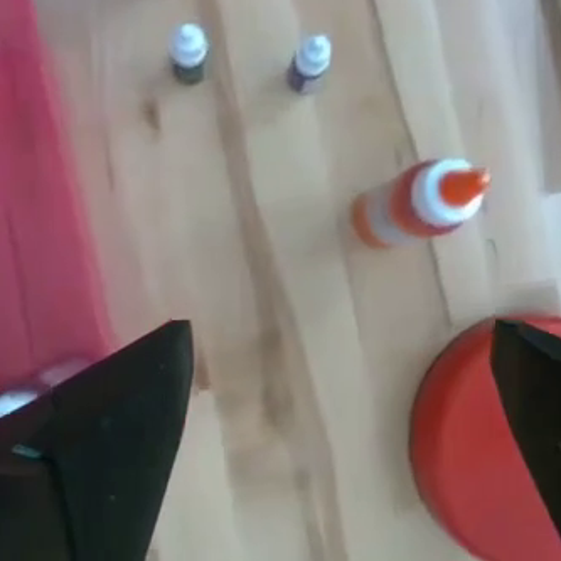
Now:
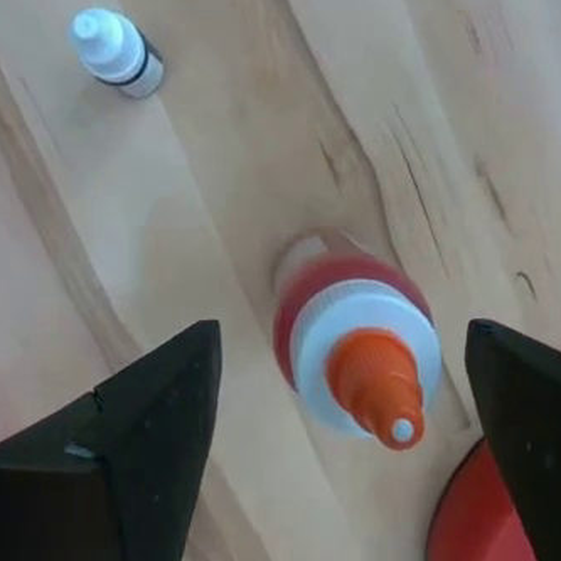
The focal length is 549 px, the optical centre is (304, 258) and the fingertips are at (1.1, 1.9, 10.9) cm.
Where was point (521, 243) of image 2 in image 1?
[493, 223]
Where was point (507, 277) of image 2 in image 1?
[482, 240]
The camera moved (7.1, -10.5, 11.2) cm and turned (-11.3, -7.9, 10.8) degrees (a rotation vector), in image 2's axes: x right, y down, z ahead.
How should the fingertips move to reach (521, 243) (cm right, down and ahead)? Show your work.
In image 1: (493, 223)
Lens distortion: small
Corrected for the turn = (493, 223) rotated by (11.3, 7.9, -10.8) degrees = (570, 60)
Shift in y = 60 - 243 = -183 px
Pixels from centre = 60 - 258 = -198 px
Depth = (focal length × move down - pixels from centre × move ahead) / shift = (549 × (-10.5) - (-198) × 11.2) / (-183) = (-5764.5 - (-2217.6)) / (-183) = -3546.9 / (-183) = 19.4 cm
Right of the camera = (x - centre x) × depth / focal length = (521 - 304) × 19.4 / 549 = 7.7 cm
Down from the camera = (y - centre y) × depth / focal length = (243 - 258) × 19.4 / 549 = -0.5 cm
From the fingertips = (right, down, depth) - fingertips = (7.7, -0.5, 19.4) - (1.1, 1.9, 10.9) = (6.6, -2.4, 8.5) cm
Between the fingers? no
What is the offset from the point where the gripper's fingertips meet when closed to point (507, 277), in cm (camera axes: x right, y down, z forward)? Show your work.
In image 1: (482, 240)
Lens distortion: small
Corrected for the turn = (482, 240) rotated by (11.3, 7.9, -10.8) degrees = (560, 81)
Shift in y = 81 - 277 = -196 px
Pixels from centre = 81 - 258 = -177 px
Depth = (focal length × move down - pixels from centre × move ahead) / shift = (549 × (-10.5) - (-177) × 11.2) / (-196) = (-5764.5 - (-1982.4)) / (-196) = -3782.1 / (-196) = 19.3 cm
Right of the camera = (x - centre x) × depth / focal length = (507 - 304) × 19.3 / 549 = 7.1 cm
Down from the camera = (y - centre y) × depth / focal length = (277 - 258) × 19.3 / 549 = 0.7 cm
From the fingertips = (right, down, depth) - fingertips = (7.1, 0.7, 19.3) - (1.1, 1.9, 10.9) = (6.0, -1.2, 8.4) cm
Between the fingers? no
